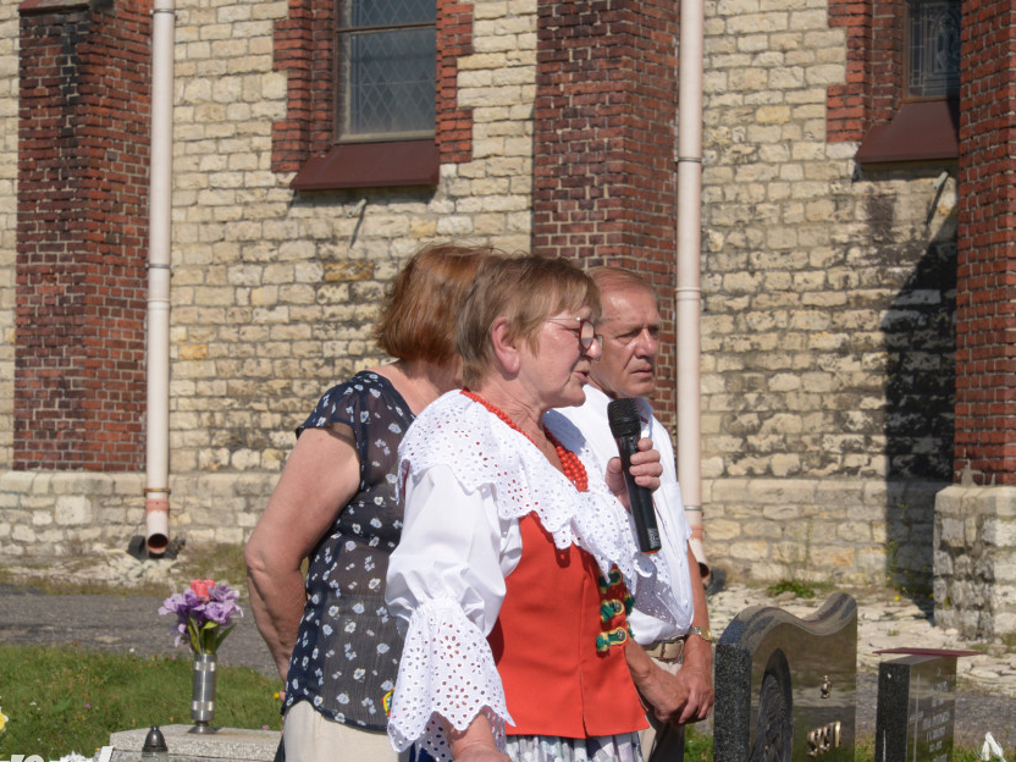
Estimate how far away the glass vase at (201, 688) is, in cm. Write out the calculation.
Edge pixels: (203, 653), (203, 733)
Actual size ≈ 34.6 cm
Size in the image = 733 - 653 = 80 px
Focal length ≈ 1510 px
Depth = focal length × actual size / size in the image = 1510 × 34.6 / 80 = 653.1 cm
